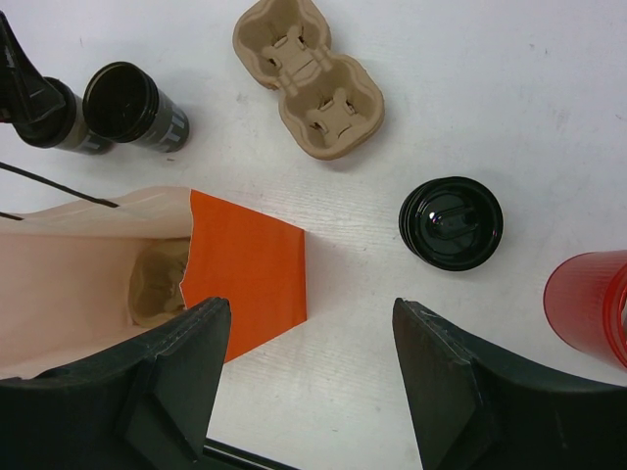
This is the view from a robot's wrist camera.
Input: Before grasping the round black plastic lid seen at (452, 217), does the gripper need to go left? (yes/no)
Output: no
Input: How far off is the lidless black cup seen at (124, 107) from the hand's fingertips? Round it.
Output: around 40 cm
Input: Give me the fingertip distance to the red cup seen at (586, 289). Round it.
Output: around 29 cm
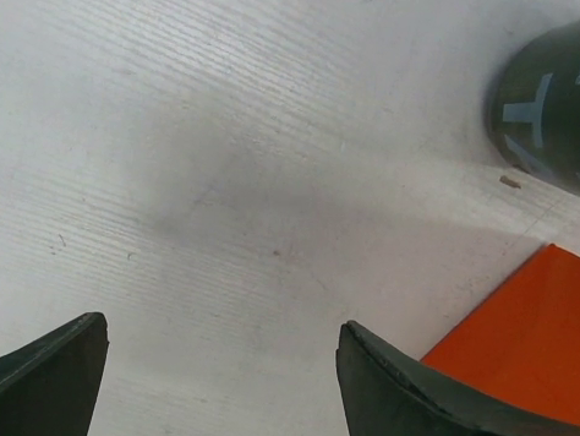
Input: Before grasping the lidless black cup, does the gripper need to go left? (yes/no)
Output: no
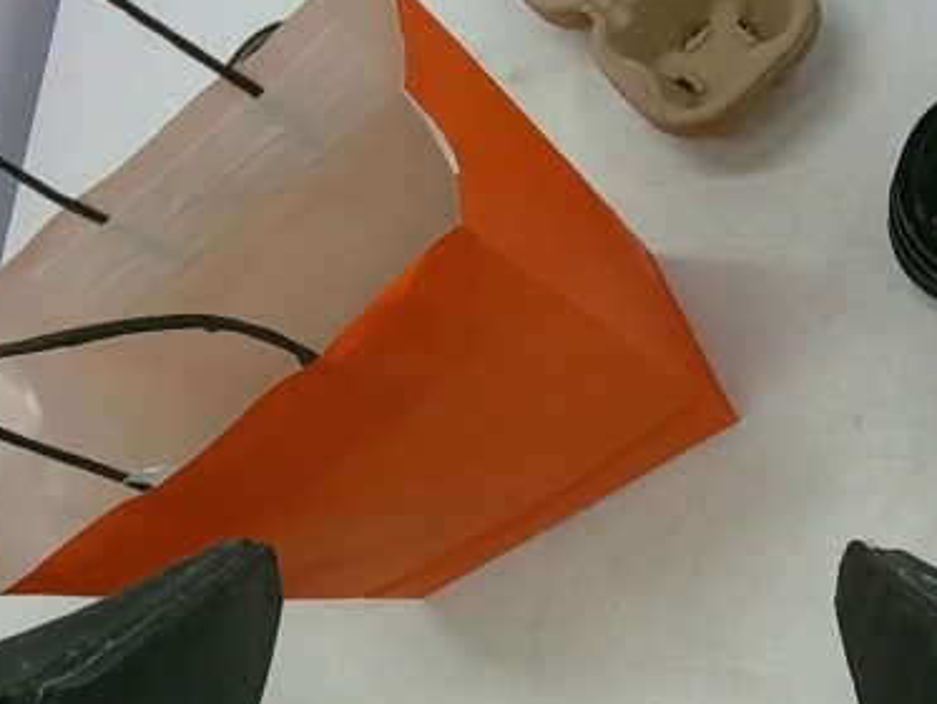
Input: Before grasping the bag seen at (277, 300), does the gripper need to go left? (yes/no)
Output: yes
